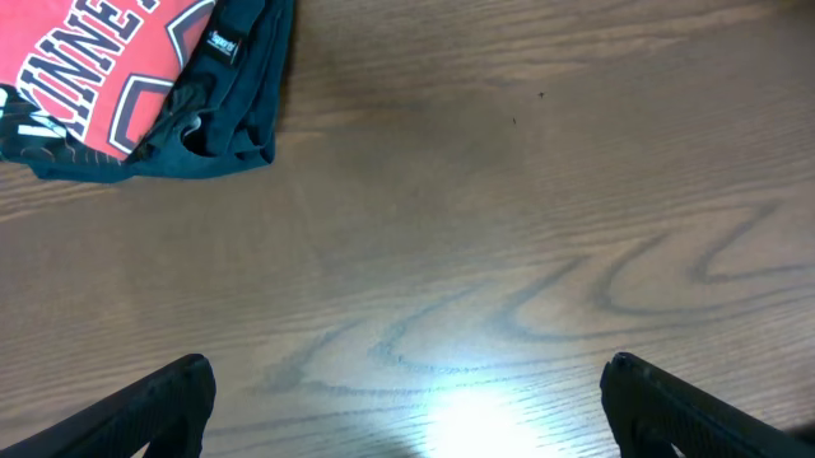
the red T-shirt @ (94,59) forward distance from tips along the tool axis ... 24.5cm.
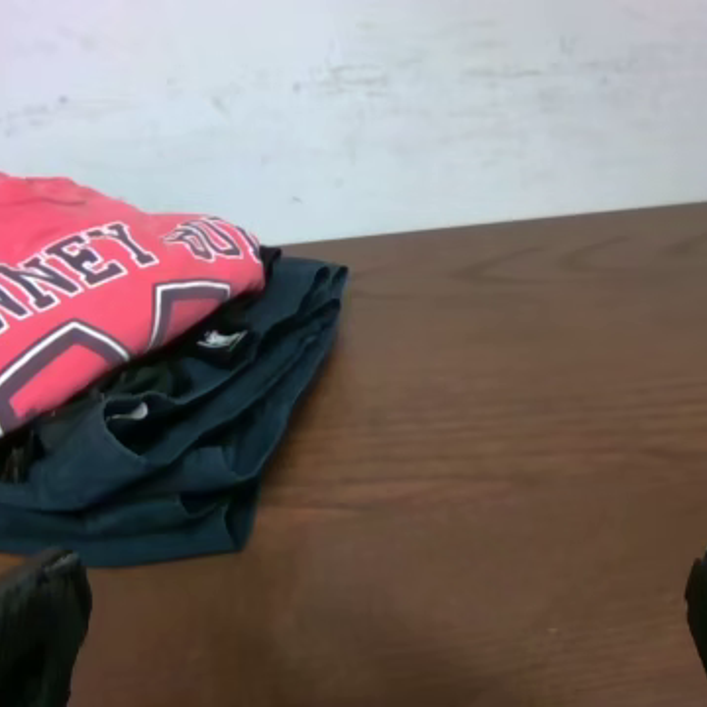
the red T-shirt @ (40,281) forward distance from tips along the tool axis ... 20.9cm.
